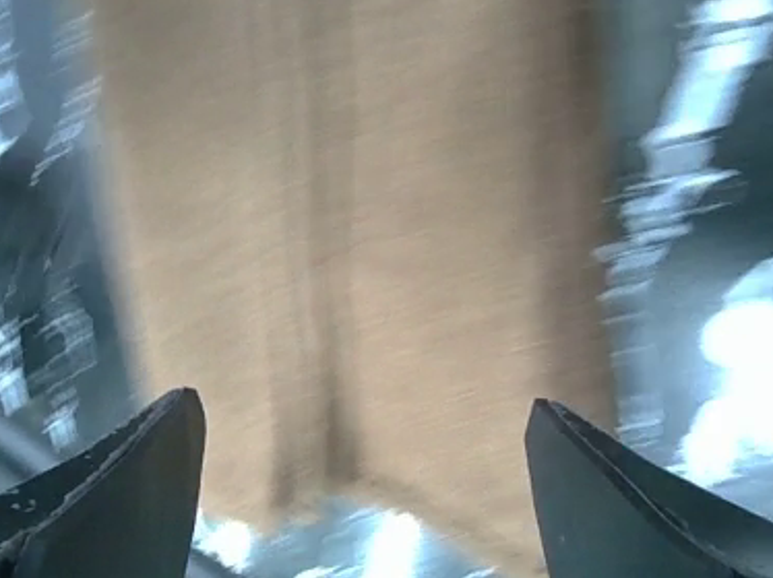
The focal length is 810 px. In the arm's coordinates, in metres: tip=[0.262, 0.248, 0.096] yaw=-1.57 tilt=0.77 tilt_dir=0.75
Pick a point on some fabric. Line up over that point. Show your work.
Fabric: pixel (342, 1)
Spot straight below the gripper: (529, 298)
Offset right in the picture ≈ -0.049 m
Offset up in the picture ≈ 0.074 m
Picture right, in the arm's axes = (cos(yaw), sin(yaw)) = (cos(-1.57), sin(-1.57)) = (0.001, -1.000)
Picture up, in the arm's axes = (-sin(yaw), cos(yaw)) = (1.000, 0.001)
Move = offset right × picture right + offset up × picture up = -0.049 × (0.001, -1.000) + 0.074 × (1.000, 0.001) = (0.074, 0.049) m
Target = tip + move = (0.262, 0.248) + (0.074, 0.049) = (0.336, 0.297) m
Length of the move = √(0.074² + 0.049²) = 0.089 m
Lined up already (within 0.02 m)? 0.089 ≥ 0.02, so no
